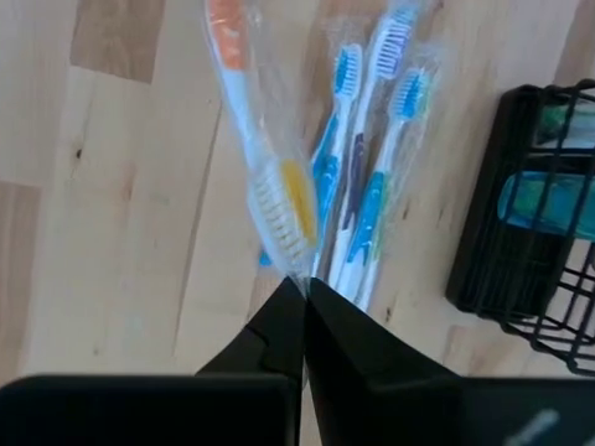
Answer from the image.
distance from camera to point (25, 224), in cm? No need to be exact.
23 cm
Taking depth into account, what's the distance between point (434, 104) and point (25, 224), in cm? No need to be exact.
27 cm
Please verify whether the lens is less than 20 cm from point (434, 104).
nope
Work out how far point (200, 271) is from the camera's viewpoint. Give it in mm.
258 mm
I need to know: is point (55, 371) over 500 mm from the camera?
nope
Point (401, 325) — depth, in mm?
301 mm
